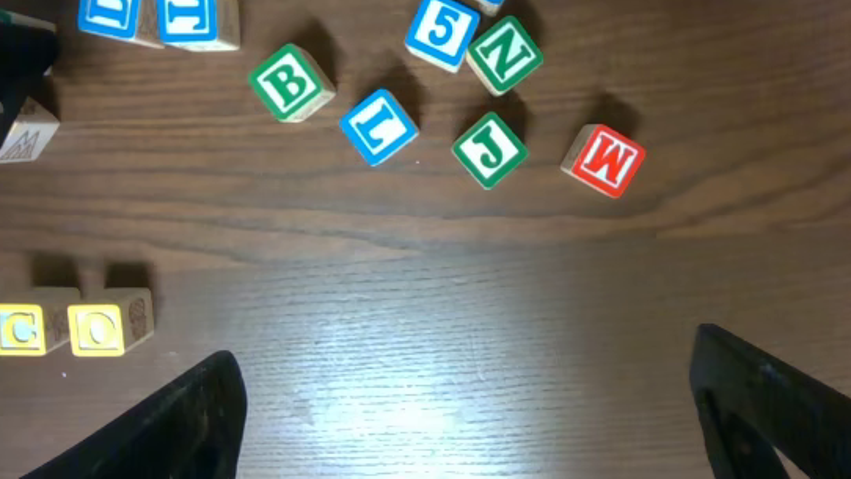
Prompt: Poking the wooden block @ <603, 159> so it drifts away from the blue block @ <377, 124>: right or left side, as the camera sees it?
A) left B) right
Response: A) left

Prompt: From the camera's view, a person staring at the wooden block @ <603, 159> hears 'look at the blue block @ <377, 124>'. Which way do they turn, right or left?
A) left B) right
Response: A) left

